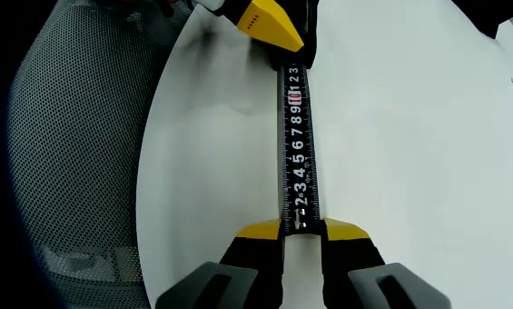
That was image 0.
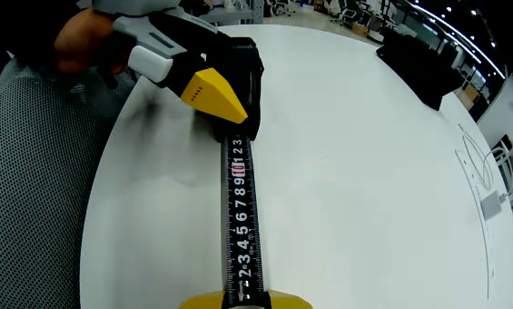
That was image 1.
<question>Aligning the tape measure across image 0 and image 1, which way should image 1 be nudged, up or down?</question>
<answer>Up</answer>
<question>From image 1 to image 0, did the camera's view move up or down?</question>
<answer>Down</answer>
